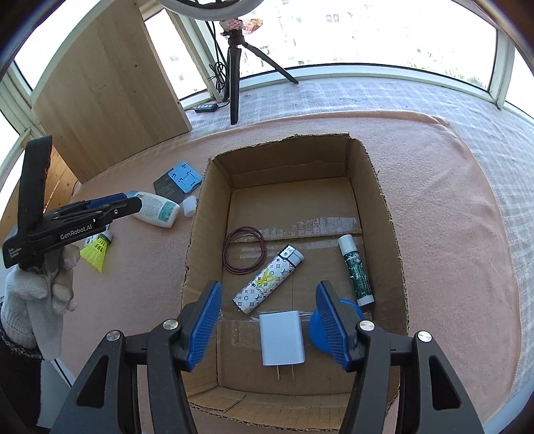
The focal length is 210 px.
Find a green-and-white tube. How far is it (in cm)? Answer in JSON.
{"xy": [355, 270], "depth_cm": 17.3}
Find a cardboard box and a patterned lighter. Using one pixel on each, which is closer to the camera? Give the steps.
Cardboard box: pixel (390, 233), depth ≈ 13.9 cm
Patterned lighter: pixel (268, 278), depth ≈ 19.6 cm
Compare the depths: 13.9 < 19.6
Answer: cardboard box
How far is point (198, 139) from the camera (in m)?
0.357
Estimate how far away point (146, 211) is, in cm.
27.7
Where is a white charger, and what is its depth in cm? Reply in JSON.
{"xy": [282, 336], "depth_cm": 15.5}
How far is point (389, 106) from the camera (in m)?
0.289
